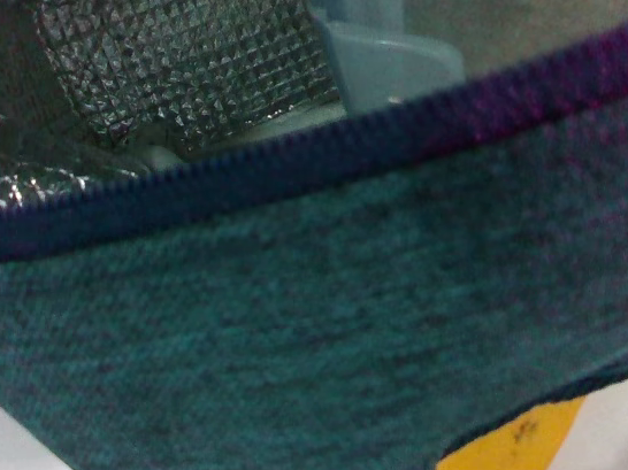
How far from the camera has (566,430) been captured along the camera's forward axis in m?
0.21

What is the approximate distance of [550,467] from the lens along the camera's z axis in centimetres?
21.5

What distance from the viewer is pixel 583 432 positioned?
8.49 inches

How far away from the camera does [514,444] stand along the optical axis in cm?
20.7
